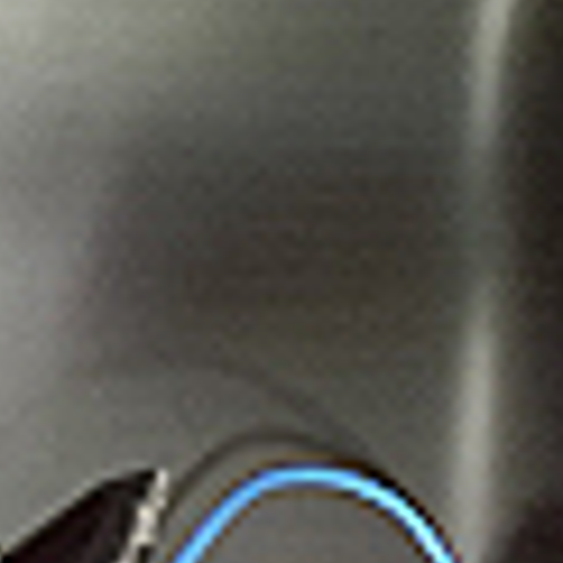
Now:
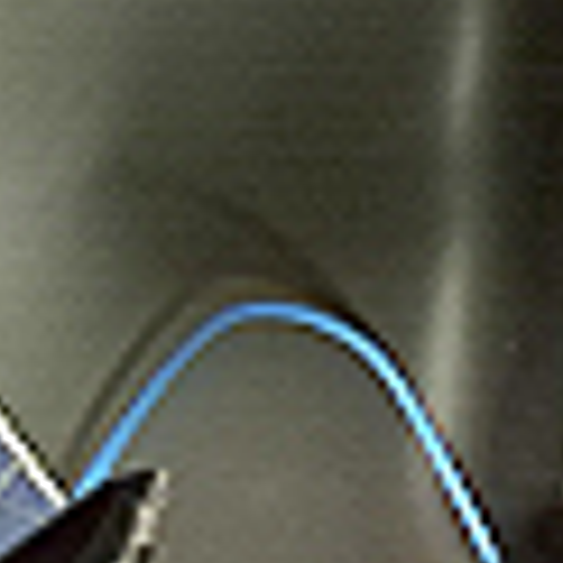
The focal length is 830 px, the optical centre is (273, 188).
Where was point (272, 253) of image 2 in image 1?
[294, 416]
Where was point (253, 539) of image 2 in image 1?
out of view
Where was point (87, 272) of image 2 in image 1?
[110, 445]
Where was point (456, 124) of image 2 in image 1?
[474, 280]
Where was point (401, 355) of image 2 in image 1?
[427, 511]
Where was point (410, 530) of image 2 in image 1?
out of view
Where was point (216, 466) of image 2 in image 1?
out of view
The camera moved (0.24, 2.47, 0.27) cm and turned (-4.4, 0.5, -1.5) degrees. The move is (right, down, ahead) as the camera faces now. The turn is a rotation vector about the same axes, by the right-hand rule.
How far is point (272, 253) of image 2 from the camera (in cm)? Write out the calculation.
Match in image 1: (294, 416)
Lens distortion: small
Without the rotation = (294, 416) rotated by (4.4, -0.5, 1.5) degrees = (281, 349)
Disparity in y = 349 − 253 = 96 px
Pixels from centre = 349 − 188 = 161 px
Depth = (focal length × move down − pixels from centre × move ahead) / disparity = (830 × 2.47 − 161 × 0.27) / 96 = (2050.1 − 43.47) / 96 = 2006.63 / 96 = 20.9 cm
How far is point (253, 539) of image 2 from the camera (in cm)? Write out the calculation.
Match in image 1: out of view, so can't triangulate
Depth ≈ 22.2 cm
